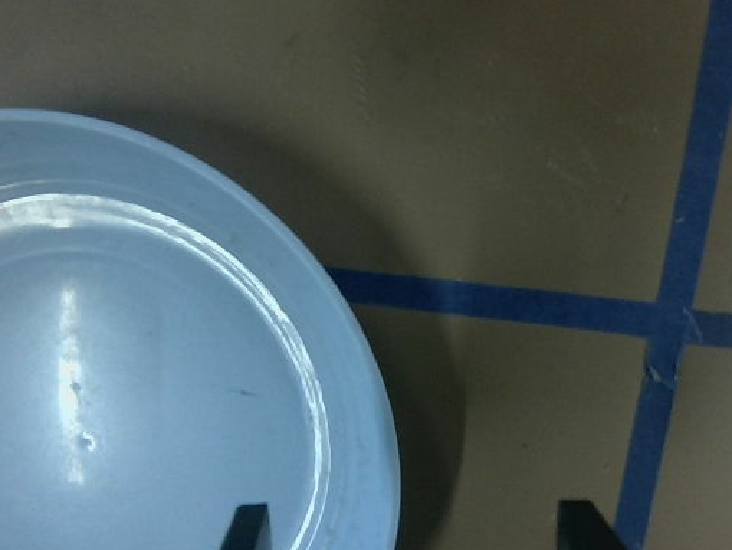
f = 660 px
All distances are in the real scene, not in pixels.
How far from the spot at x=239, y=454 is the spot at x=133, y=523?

That's roughly 4.4 cm.

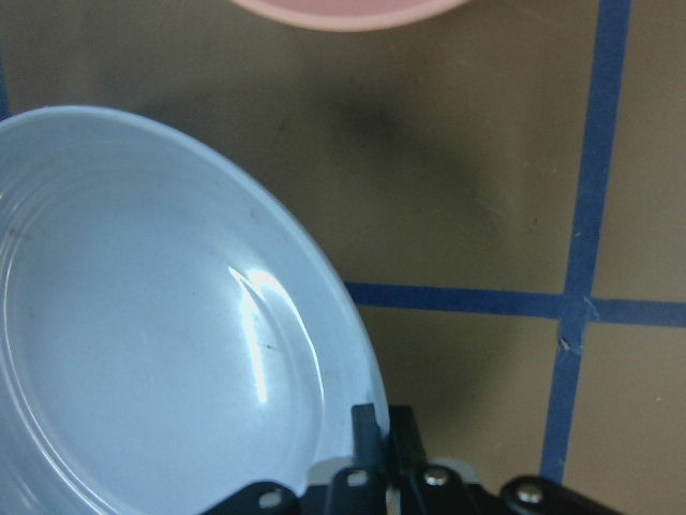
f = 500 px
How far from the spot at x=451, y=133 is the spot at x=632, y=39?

That's roughly 6.5 cm.

